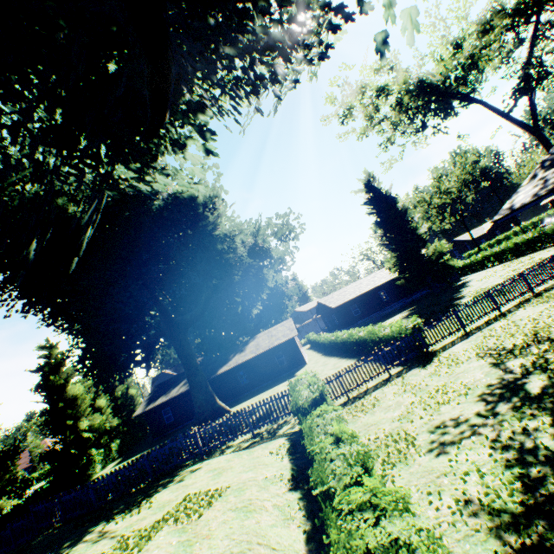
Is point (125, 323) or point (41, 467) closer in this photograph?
point (125, 323)

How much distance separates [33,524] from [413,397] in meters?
19.5

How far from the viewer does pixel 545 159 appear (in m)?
7.32

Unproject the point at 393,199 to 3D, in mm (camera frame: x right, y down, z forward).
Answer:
(16576, -11030, 39438)

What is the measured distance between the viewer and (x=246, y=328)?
2061 inches

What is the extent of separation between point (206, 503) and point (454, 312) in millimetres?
14859

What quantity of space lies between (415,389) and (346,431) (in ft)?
20.2

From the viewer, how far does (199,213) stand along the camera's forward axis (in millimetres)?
21844

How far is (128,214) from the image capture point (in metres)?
22.9

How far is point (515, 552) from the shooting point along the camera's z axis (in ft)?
13.1

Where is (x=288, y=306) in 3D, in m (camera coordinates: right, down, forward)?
(2.33, 5.96, 55.25)

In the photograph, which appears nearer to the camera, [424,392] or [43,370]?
[424,392]

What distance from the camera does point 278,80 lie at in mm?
4668

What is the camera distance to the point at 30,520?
1410 centimetres

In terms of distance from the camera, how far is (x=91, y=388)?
3434 cm

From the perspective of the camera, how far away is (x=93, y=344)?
27.1 meters

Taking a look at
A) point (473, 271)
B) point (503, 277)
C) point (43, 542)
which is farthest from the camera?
point (473, 271)

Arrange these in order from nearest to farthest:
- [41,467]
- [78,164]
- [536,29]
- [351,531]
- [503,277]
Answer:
[351,531] < [78,164] < [536,29] < [503,277] < [41,467]

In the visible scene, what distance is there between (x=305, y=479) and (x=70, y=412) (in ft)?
113

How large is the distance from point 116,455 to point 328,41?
42.9 metres

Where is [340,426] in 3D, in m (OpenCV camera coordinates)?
(1.59, 3.72, 6.91)

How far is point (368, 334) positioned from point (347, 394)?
7033mm

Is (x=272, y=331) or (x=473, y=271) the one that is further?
(x=473, y=271)
